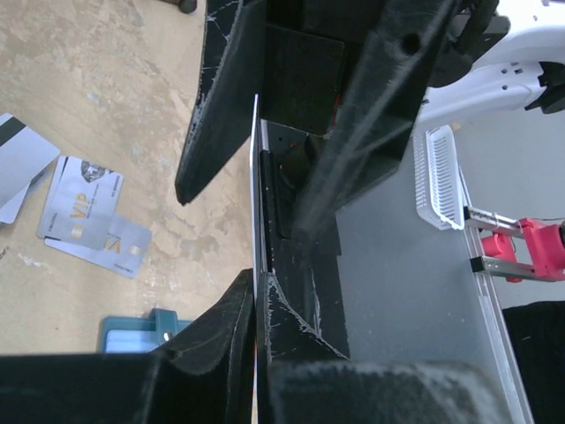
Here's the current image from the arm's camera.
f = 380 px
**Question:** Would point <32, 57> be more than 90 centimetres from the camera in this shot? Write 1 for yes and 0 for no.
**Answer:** 0

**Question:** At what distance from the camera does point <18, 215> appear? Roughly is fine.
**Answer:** 33 centimetres

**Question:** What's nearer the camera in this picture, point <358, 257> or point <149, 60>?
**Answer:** point <149, 60>

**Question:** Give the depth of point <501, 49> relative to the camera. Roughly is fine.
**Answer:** 32 centimetres

